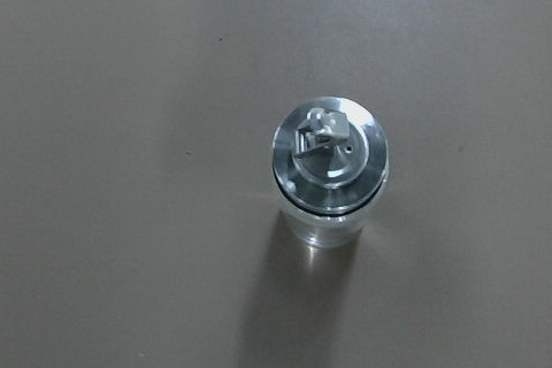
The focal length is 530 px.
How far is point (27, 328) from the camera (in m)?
0.367
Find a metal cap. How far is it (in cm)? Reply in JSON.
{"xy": [323, 135], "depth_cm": 19.1}
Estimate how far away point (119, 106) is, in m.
0.411
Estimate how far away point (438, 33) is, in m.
0.419
